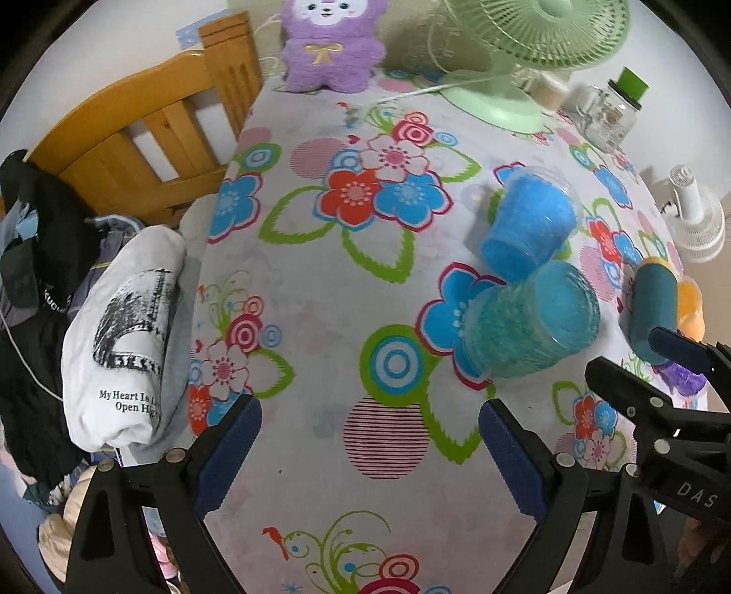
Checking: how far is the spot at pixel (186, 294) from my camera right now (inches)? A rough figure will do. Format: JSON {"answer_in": 15}
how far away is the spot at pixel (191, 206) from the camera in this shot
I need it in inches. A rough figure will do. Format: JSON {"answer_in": 16}
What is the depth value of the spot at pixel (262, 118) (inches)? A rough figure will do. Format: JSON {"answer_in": 11}
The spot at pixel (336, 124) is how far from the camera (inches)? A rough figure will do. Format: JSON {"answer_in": 10}
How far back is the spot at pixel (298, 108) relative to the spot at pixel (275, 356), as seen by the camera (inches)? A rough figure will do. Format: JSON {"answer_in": 3}
